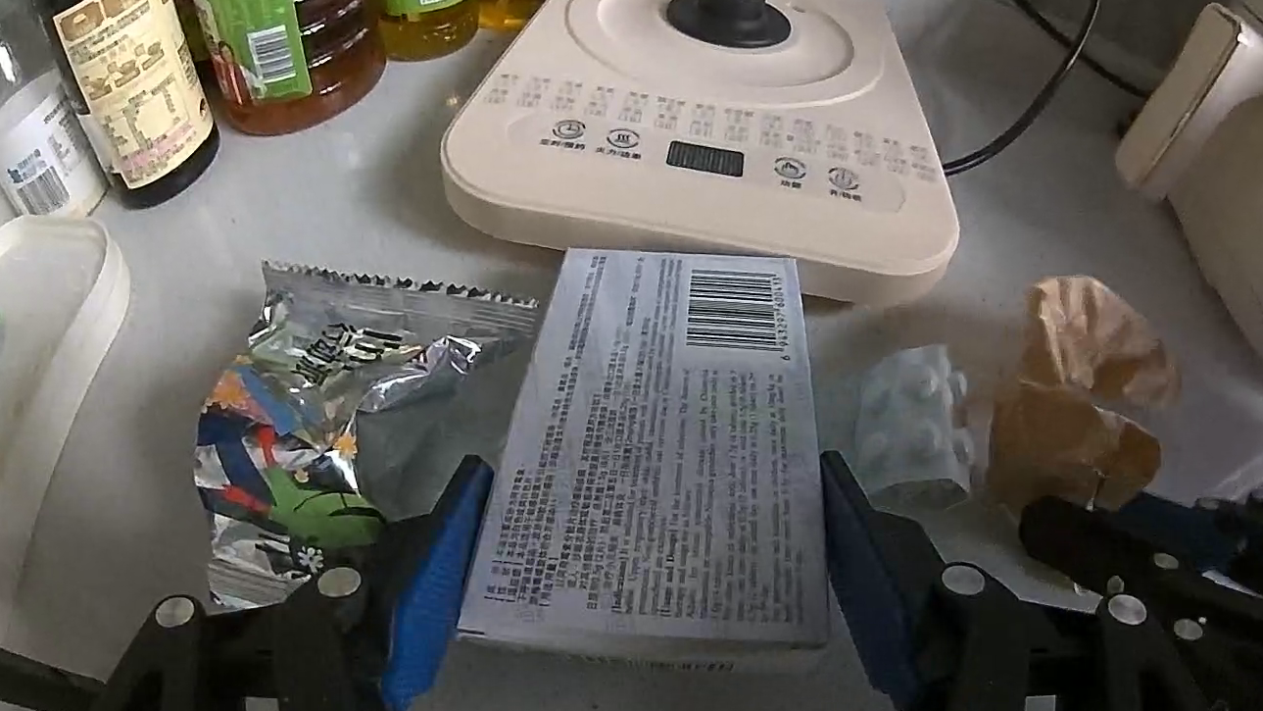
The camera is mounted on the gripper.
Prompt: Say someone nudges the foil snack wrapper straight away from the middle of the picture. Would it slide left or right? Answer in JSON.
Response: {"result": "left"}

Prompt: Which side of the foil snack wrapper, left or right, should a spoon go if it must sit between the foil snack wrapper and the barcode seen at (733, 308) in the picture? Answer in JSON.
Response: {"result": "right"}

